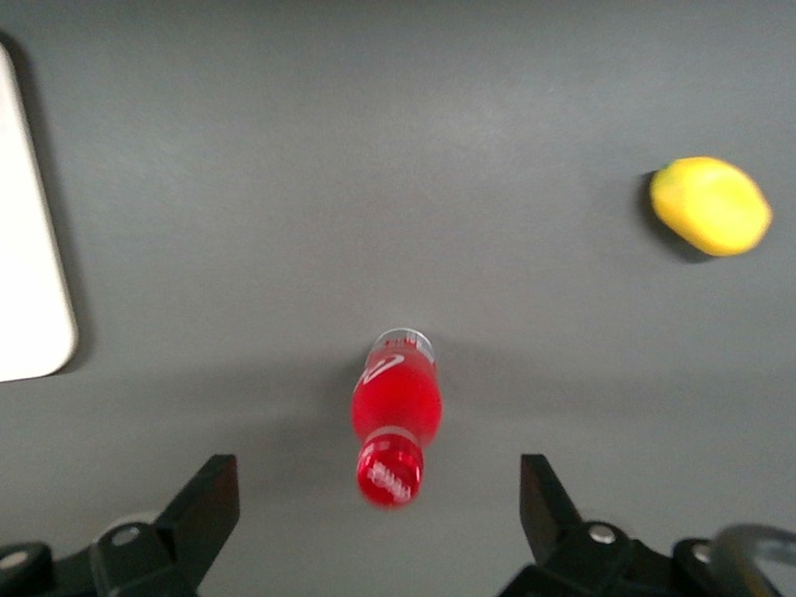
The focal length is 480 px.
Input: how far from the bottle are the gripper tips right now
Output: 0.074 meters
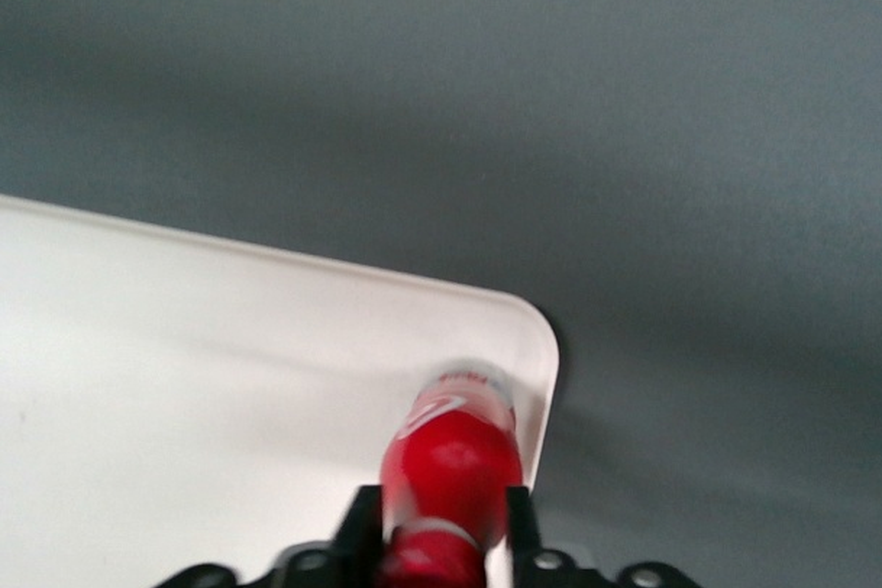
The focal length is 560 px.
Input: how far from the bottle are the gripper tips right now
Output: 0.026 meters
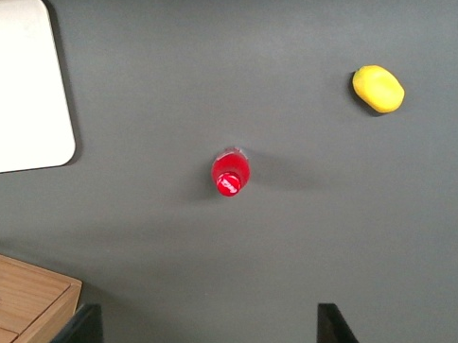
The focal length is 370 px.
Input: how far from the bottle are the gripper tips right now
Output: 0.318 meters
